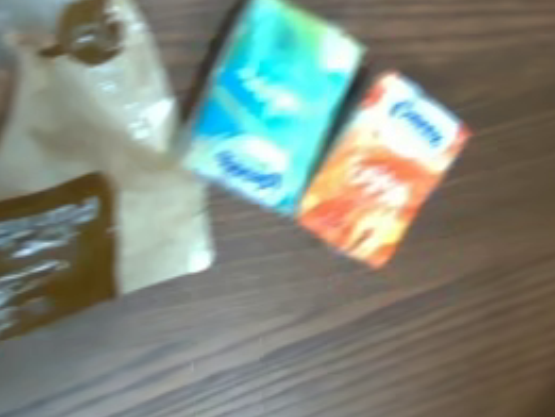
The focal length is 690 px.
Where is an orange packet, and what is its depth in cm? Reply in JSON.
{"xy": [400, 141], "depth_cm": 29.1}
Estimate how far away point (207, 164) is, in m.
0.270
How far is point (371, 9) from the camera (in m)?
0.297
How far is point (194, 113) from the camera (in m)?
0.268
